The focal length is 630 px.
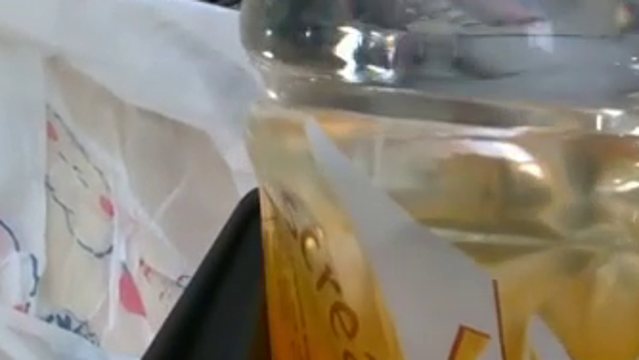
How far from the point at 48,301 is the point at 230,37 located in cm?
21.2

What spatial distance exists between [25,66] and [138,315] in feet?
0.451

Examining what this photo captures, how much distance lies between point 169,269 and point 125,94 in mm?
113

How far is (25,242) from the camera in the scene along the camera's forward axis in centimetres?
27.5

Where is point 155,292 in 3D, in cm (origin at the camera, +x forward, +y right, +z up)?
(36.3, -9.2, -6.4)

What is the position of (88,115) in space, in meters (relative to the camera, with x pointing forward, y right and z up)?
(0.393, -0.136, 0.037)

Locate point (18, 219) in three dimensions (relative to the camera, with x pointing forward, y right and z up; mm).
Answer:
(280, -127, -17)

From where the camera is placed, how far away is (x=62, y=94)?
1.227 ft

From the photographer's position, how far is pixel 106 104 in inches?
15.97

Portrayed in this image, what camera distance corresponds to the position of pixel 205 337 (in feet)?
0.292

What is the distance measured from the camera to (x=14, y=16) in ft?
0.991

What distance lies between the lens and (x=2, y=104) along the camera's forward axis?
1.015 feet

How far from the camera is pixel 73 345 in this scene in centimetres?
25.0

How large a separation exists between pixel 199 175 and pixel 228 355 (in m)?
0.394

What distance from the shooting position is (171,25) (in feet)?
1.261

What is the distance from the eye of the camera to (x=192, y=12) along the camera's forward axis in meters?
0.386

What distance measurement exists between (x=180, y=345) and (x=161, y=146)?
1.222ft
